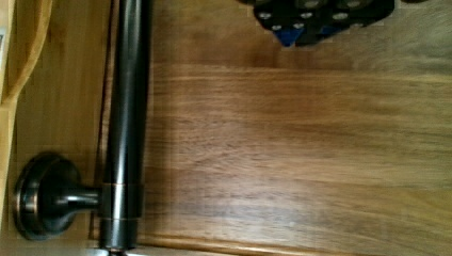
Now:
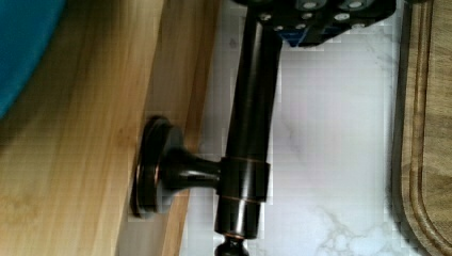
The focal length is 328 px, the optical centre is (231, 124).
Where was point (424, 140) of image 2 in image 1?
hidden
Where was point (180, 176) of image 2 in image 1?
moved
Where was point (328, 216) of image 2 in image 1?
out of view
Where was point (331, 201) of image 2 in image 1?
out of view
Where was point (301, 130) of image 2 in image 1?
out of view
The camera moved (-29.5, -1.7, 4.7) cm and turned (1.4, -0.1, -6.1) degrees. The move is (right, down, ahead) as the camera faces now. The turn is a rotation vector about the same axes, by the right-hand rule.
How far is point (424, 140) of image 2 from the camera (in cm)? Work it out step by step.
Same point in image 1: hidden, so can't triangulate
Depth by eye ≈ 22.9 cm
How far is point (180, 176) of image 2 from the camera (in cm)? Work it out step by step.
Same point in image 1: it moved, so can't triangulate
Depth by eye ≈ 13.2 cm
